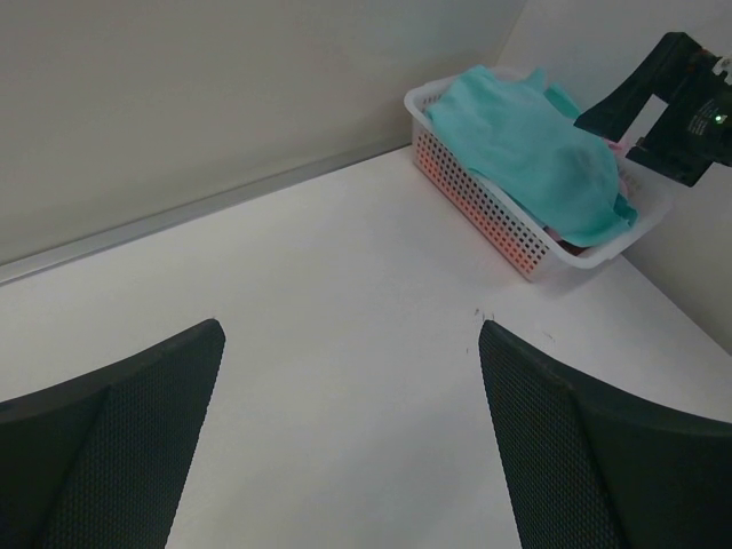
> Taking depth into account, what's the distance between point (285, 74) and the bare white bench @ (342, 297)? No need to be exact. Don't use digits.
twenty-seven centimetres
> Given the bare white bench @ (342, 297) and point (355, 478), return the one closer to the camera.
point (355, 478)
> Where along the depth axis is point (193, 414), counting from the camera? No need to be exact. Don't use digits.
thirteen centimetres
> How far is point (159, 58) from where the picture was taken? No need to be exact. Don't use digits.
forty-one centimetres
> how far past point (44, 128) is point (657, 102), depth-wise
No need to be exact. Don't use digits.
twenty centimetres
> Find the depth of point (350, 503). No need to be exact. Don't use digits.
forty-two centimetres
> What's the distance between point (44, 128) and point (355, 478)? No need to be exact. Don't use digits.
forty-three centimetres
